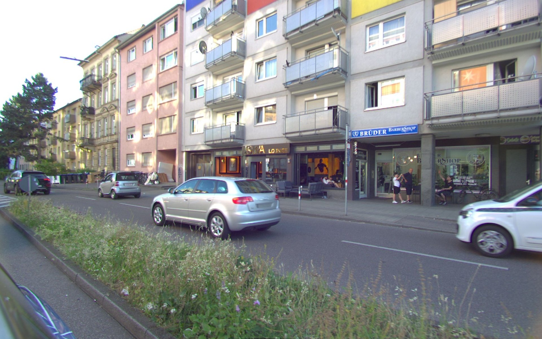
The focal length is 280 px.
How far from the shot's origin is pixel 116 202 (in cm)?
1533

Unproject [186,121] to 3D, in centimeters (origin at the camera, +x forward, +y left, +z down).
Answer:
(2390, 681, -390)

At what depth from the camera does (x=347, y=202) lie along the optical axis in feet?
45.6

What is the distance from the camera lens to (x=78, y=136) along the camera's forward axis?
4283cm

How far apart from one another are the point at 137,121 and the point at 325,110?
22.6 metres

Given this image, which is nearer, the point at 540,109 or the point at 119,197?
the point at 540,109

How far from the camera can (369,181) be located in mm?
16221

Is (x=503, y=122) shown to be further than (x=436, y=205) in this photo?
No

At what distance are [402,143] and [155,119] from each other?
2163 cm

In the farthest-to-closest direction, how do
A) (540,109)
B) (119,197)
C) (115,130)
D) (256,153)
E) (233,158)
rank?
(115,130), (233,158), (256,153), (119,197), (540,109)

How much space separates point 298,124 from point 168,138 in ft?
47.6

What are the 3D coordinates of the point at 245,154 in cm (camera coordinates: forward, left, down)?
(1916, 145, -92)

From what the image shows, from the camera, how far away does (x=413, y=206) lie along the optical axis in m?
12.0

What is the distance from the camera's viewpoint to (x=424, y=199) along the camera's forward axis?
12.3m

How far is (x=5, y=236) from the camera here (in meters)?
6.41

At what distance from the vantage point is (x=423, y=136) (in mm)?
13210

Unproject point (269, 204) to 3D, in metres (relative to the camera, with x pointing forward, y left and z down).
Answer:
(5.99, -0.05, 0.74)

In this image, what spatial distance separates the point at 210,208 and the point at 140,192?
1208cm

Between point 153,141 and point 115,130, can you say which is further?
point 115,130

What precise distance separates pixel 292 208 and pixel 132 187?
1313 cm

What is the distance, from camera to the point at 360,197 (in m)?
15.5

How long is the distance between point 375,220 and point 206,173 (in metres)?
16.6

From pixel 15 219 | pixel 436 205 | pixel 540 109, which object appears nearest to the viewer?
pixel 15 219
